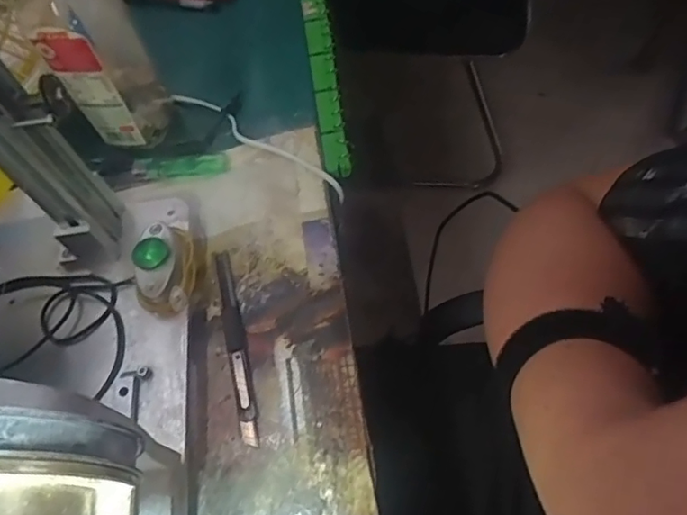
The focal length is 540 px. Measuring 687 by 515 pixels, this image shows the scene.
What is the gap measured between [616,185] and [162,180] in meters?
0.33

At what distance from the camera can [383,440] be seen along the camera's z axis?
0.48m

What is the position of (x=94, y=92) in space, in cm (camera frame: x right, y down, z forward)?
(-18.7, -12.4, 40.9)

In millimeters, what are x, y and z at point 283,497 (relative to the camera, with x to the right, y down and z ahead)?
(-36, 141, 321)

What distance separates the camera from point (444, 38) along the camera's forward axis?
946 millimetres

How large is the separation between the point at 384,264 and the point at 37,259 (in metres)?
0.90

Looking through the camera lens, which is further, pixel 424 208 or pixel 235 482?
pixel 424 208

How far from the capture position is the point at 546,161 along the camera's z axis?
1.26 m

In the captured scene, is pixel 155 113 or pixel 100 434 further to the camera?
pixel 155 113

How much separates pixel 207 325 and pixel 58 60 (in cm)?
21.5

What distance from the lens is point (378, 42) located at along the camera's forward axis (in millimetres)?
972

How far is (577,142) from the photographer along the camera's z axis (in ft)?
4.10

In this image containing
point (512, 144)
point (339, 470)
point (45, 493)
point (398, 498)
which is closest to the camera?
point (45, 493)

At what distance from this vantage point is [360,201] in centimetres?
126.2

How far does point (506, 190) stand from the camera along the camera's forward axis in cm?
129.2

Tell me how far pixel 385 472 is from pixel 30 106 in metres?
0.38

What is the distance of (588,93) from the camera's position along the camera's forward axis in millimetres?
1204

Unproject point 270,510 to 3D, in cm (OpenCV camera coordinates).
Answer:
(-4.3, 14.8, 31.8)

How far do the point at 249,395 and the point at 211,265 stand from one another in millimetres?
104

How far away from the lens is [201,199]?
432 mm

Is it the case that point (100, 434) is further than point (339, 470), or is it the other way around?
point (339, 470)

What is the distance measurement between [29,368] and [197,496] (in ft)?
0.46

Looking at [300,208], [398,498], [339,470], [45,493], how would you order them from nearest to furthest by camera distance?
[45,493], [339,470], [300,208], [398,498]
